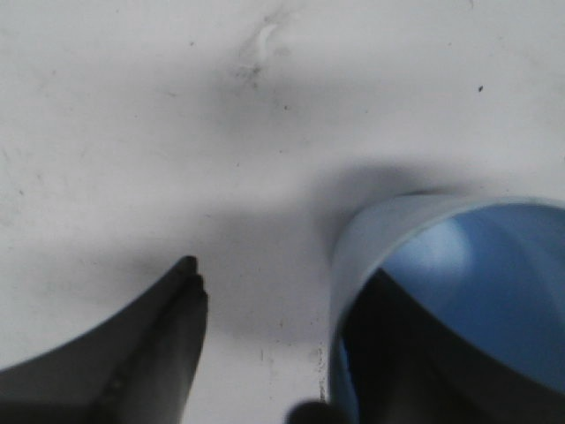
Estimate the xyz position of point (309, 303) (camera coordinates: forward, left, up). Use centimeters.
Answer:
(17.4, -1.1, -4.5)

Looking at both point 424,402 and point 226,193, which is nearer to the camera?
point 424,402

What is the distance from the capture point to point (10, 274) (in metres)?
0.168

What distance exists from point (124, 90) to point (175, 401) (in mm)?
112

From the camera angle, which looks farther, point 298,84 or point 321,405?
point 298,84

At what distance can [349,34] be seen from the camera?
0.165 m

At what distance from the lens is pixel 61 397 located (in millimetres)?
60

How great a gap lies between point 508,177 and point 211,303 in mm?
128

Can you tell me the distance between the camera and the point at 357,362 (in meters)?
0.115

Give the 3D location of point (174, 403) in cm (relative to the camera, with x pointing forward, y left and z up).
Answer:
(9.8, 2.4, -4.7)

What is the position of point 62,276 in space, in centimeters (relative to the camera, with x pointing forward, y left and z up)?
(16.9, 8.5, -3.3)

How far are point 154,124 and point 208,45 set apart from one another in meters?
0.036

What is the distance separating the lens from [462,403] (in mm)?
66

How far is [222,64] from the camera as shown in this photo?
6.44 inches

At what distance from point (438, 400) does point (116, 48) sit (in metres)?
0.152

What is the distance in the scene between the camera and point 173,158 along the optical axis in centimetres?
16.6

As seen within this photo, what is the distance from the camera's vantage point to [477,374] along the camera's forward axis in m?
0.072

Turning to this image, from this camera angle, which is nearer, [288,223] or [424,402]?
[424,402]

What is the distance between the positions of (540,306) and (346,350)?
0.069 m

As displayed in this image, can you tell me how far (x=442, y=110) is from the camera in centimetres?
16.9

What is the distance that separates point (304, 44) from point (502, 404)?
13.5 centimetres
